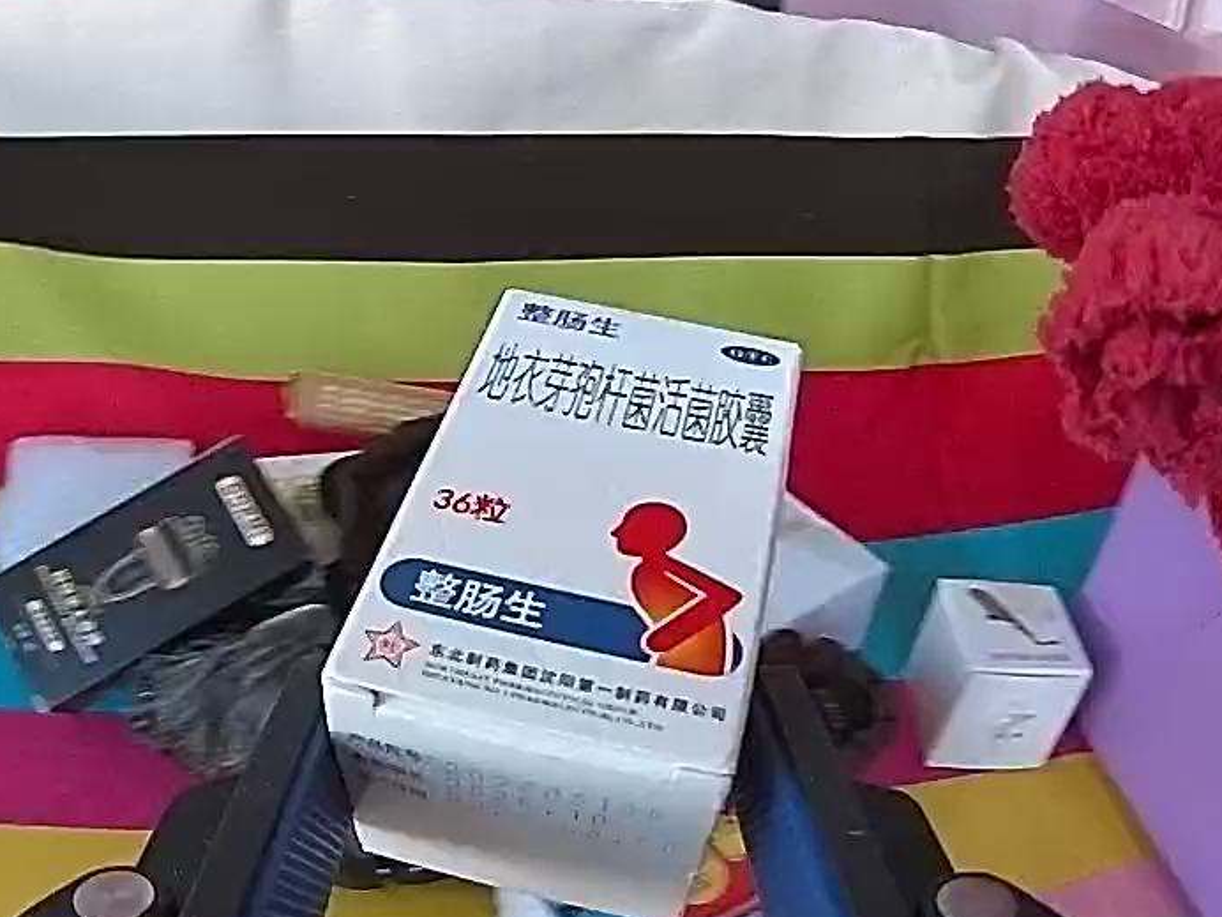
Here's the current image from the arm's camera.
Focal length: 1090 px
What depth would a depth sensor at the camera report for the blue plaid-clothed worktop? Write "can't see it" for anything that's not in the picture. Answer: can't see it
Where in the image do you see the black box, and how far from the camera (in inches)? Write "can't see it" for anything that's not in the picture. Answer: (x=152, y=589), 10.3 inches
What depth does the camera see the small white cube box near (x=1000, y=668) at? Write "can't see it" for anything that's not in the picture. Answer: About 10.7 inches from the camera.
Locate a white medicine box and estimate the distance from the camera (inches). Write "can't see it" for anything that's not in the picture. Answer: (x=576, y=589), 4.3 inches
